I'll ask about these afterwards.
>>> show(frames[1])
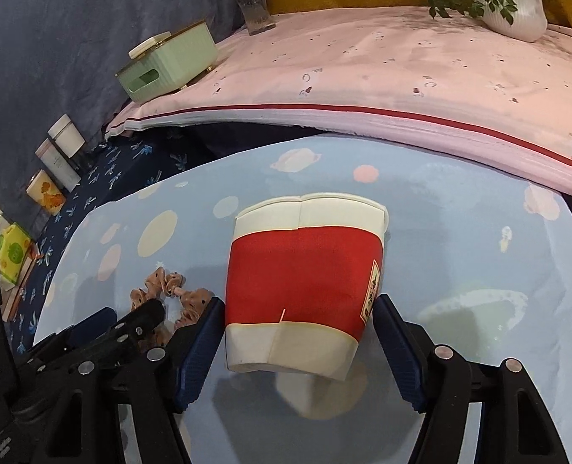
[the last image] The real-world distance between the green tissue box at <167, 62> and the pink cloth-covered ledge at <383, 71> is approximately 0.367 metres.
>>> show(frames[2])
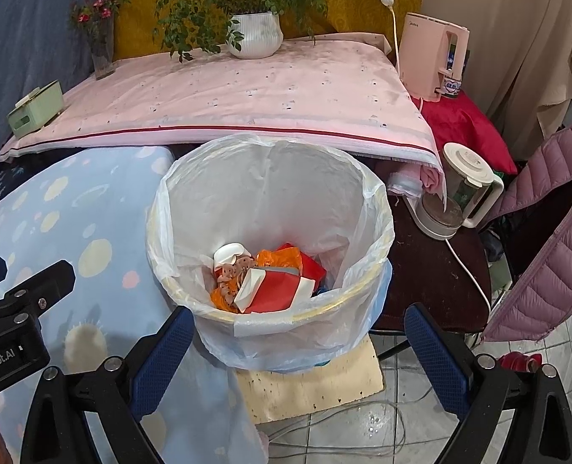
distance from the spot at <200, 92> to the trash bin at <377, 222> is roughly 0.416 metres
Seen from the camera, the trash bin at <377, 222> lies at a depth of 0.237 metres.
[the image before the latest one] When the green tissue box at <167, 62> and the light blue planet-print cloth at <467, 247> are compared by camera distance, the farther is the green tissue box.
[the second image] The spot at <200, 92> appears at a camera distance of 0.436 metres.
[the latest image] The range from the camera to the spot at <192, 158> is 0.293 metres.
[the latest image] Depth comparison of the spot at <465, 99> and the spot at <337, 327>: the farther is the spot at <465, 99>.
